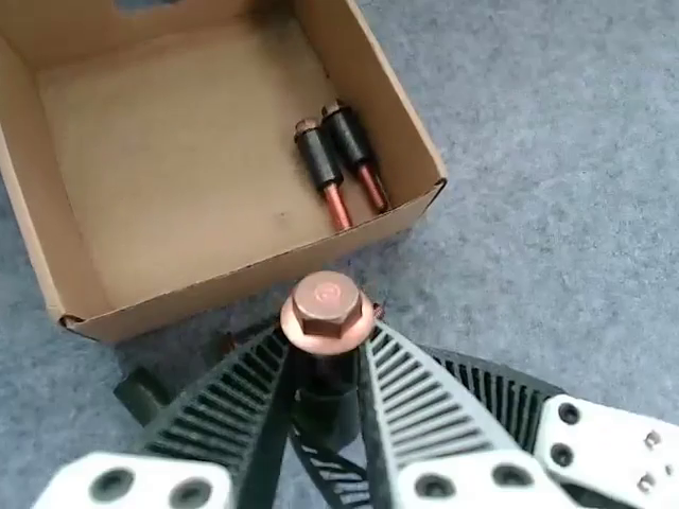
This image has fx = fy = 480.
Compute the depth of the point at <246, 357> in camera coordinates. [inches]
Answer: Looks like 4.1 in.
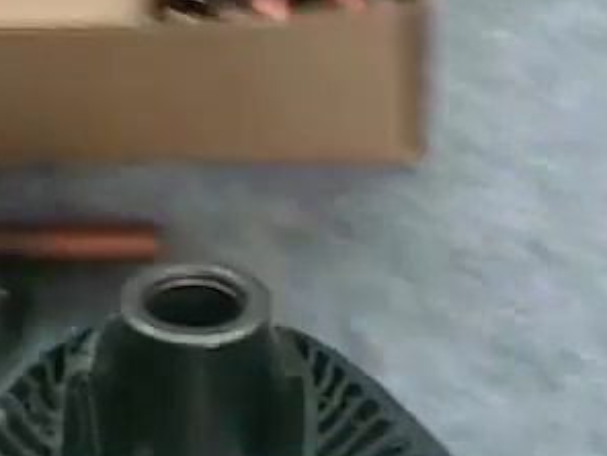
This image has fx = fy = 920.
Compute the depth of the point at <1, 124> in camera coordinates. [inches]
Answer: Looks like 8.0 in.
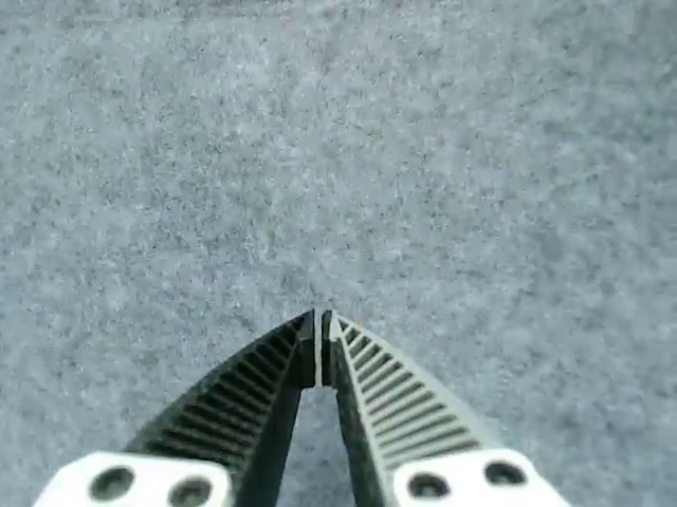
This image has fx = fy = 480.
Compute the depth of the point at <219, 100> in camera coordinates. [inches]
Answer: Looks like 6.7 in.
